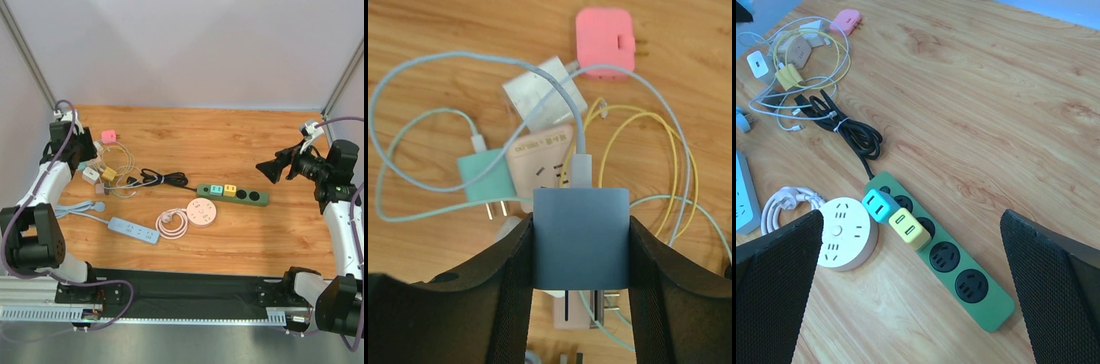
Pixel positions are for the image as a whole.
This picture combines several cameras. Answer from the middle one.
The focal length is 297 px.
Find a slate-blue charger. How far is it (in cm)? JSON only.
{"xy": [581, 224], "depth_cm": 12.0}
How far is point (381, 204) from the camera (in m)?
0.257
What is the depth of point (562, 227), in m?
0.119
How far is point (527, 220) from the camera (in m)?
0.135
